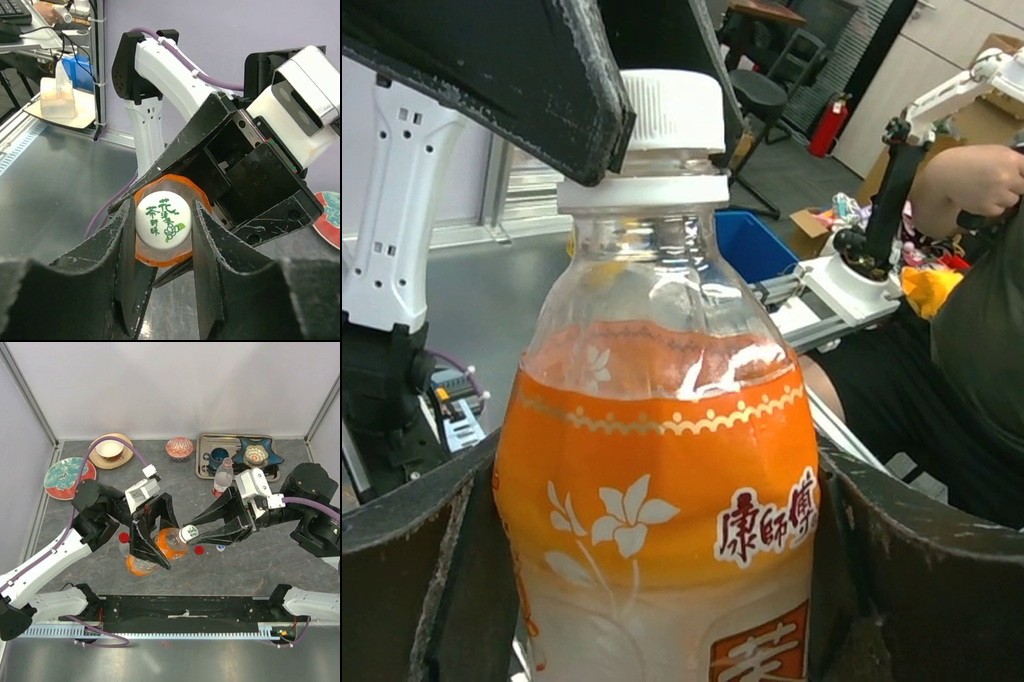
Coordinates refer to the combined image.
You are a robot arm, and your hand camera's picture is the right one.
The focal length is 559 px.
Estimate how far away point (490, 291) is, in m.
0.755
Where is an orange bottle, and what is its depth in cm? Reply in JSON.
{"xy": [656, 469], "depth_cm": 7.8}
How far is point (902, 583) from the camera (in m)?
0.063
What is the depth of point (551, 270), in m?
0.830
